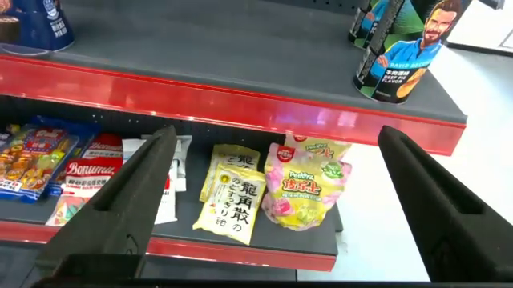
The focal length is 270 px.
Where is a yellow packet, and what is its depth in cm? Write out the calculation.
Position in the image: (230, 206)
Edges: (210, 195), (257, 209)
Size in pixels = √((257 − 210)² + (209 − 195)²) = 49 px
Physical size ≈ 12.0 cm
Distance = focal length × physical size / size in pixels = 270 × 12.0 / 49 = 66.1 cm
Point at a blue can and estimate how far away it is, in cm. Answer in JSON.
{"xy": [34, 25], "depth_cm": 24.8}
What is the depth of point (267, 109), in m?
0.286
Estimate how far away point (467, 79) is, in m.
2.249
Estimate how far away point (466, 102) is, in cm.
205.2
